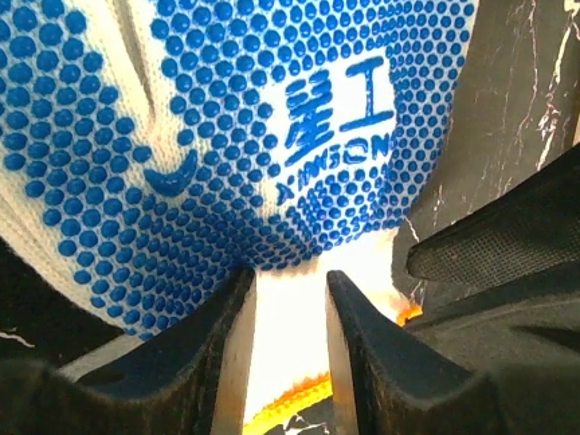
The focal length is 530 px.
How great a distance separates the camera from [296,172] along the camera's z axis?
12.6cm

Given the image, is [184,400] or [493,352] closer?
[184,400]

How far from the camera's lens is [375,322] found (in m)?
0.10

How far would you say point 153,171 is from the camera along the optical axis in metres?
0.10

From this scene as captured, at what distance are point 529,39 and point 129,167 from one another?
170 millimetres

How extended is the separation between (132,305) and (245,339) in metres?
0.03

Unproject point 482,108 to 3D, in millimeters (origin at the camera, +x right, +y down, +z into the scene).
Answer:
(74, -42, 202)

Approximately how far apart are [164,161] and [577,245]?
137 millimetres

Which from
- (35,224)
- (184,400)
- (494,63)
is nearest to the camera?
(184,400)

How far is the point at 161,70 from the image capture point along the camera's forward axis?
96 mm

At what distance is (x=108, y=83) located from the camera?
0.09m

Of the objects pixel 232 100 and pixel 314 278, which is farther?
pixel 314 278

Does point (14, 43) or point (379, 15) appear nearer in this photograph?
point (14, 43)

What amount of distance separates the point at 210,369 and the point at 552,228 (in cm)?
13.3

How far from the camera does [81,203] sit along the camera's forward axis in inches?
3.88

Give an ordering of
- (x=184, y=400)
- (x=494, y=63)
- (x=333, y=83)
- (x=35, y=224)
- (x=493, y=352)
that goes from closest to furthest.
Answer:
(x=184, y=400) < (x=35, y=224) < (x=333, y=83) < (x=493, y=352) < (x=494, y=63)

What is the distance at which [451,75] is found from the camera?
5.88 inches

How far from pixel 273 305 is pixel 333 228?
0.091 feet

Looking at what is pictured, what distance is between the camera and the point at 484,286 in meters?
0.19

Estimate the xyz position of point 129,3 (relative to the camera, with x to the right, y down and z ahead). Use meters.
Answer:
(-0.027, -0.036, 0.088)

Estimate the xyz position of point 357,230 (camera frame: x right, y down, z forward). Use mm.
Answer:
(20, 4, 154)

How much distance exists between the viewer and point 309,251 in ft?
0.47

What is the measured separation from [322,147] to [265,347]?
64 millimetres
